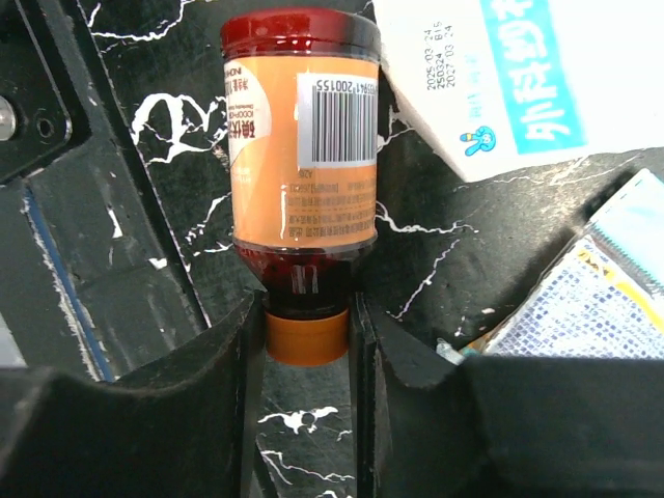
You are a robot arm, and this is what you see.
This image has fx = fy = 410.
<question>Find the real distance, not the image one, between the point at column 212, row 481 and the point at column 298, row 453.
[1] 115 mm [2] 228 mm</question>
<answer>1</answer>
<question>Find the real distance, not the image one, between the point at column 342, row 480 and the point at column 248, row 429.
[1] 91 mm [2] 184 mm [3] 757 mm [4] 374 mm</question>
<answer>1</answer>
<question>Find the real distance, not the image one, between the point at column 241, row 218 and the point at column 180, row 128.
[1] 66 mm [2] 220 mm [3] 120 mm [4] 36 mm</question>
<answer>1</answer>
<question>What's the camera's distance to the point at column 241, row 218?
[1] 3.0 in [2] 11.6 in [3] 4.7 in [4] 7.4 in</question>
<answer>3</answer>
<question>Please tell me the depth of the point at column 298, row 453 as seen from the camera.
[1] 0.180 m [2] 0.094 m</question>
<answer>1</answer>
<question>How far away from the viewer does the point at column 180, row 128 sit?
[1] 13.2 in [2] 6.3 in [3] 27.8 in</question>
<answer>2</answer>
